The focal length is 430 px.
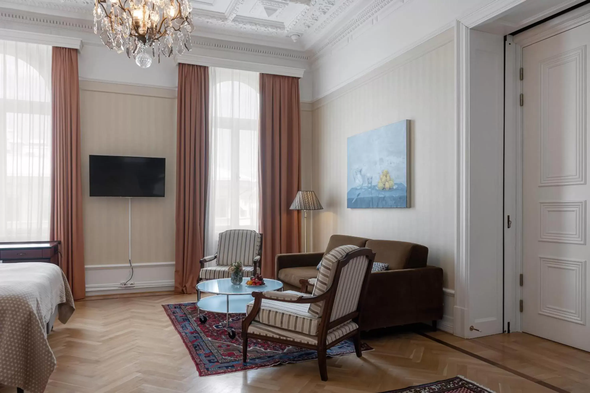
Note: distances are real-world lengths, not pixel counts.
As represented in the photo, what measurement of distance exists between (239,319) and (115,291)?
226 cm

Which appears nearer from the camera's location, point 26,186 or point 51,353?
point 51,353

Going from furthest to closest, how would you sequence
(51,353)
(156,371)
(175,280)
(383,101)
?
1. (175,280)
2. (383,101)
3. (156,371)
4. (51,353)

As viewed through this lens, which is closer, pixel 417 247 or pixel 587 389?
pixel 587 389

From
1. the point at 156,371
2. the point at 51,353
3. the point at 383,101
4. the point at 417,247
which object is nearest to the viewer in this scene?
the point at 51,353

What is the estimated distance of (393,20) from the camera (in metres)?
4.88

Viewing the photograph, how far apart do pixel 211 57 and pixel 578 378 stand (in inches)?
219

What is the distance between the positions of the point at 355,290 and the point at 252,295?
777 mm

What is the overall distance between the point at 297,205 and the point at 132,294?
8.29 feet

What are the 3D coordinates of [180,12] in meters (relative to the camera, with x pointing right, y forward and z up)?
(-0.90, 3.40, 1.44)

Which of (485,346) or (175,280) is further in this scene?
(175,280)

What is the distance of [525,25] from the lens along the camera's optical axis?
3838 millimetres

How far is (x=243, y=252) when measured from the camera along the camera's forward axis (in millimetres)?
5652

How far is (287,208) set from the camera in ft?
21.8

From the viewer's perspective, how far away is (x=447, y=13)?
4.09 metres

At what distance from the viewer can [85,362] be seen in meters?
3.29

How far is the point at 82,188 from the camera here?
18.7 ft

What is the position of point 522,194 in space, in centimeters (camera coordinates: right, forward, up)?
(212, 404, 2)

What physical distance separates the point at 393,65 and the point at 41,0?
426 centimetres

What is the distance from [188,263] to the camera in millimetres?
6035

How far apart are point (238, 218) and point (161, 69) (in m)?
2.40

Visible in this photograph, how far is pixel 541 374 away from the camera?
303cm

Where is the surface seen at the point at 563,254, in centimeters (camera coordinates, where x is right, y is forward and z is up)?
(225, 363, -48)
